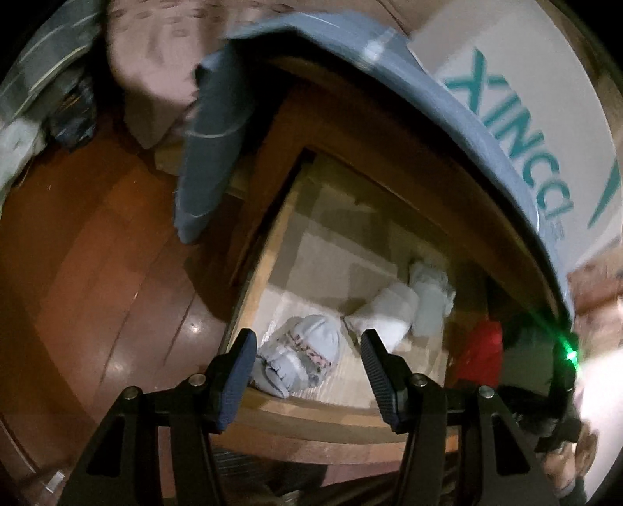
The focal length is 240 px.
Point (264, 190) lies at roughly 212mm from the camera.
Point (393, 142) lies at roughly 133mm from the camera.
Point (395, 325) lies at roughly 253mm from the camera.
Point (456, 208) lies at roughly 159mm from the camera.
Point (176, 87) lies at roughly 303mm from the camera.
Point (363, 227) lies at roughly 336mm from the camera.
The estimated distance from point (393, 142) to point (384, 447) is 202mm.
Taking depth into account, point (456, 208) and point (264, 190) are 169mm apart.
